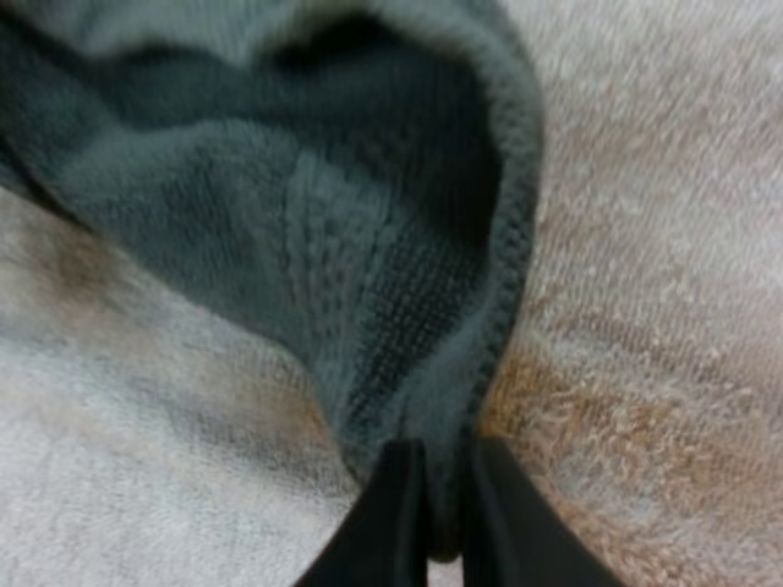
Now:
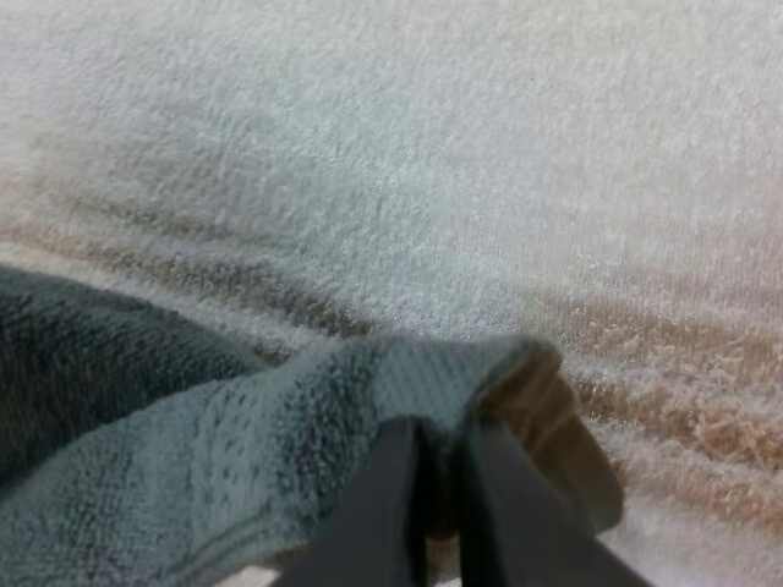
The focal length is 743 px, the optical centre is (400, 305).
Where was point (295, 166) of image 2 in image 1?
out of view
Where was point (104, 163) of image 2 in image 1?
out of view
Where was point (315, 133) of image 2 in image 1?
out of view
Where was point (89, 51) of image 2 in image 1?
out of view
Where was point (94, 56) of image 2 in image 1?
out of view
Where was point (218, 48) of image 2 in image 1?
out of view
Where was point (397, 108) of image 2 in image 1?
out of view
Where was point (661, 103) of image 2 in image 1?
out of view
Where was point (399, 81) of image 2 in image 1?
out of view
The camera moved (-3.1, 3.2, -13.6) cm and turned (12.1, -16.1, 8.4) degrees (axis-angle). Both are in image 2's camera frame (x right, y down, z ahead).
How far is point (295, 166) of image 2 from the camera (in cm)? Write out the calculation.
Match in image 1: out of view, so can't triangulate
Depth ≈ 41.6 cm
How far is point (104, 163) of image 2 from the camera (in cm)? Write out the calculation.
Match in image 1: out of view, so can't triangulate
Depth ≈ 45.6 cm
